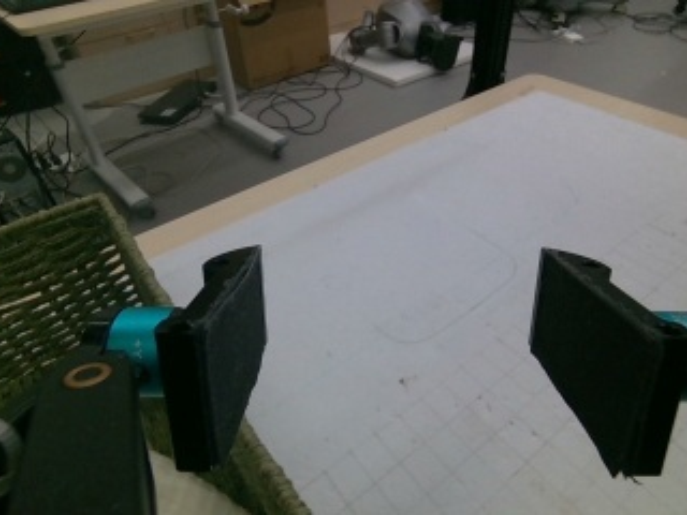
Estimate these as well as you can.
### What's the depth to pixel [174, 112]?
84.0 in

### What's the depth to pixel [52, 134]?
81.4 in

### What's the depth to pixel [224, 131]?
81.0 in

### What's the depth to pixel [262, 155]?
73.9 in

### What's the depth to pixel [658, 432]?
2.7 in

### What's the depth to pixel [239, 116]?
79.0 in

